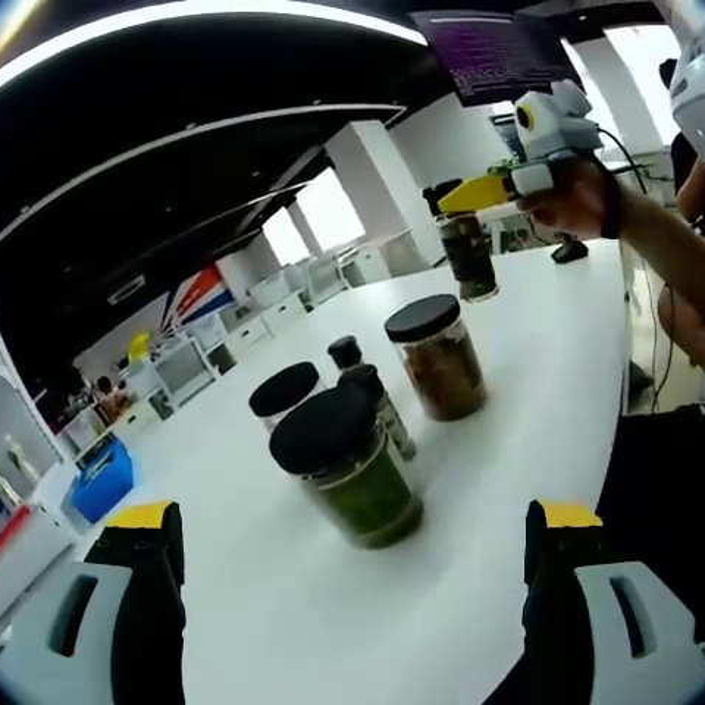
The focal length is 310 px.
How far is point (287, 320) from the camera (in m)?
2.71
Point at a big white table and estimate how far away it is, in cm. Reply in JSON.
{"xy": [519, 441], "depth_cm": 25.9}
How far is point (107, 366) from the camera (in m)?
5.36
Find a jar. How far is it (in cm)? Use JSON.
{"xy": [284, 394], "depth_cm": 31.0}
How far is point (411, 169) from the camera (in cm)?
470.8
